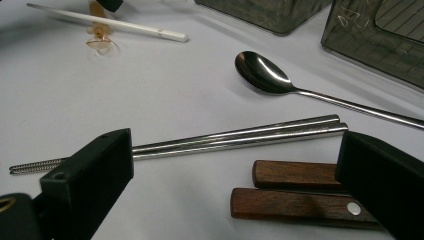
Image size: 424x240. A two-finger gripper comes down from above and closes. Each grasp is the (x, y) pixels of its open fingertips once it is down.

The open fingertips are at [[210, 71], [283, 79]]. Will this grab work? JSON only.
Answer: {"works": false, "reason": "slips"}

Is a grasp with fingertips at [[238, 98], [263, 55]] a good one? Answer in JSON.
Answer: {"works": true}

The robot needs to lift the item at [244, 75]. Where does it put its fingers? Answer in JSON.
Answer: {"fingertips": [[235, 103], [261, 51]]}

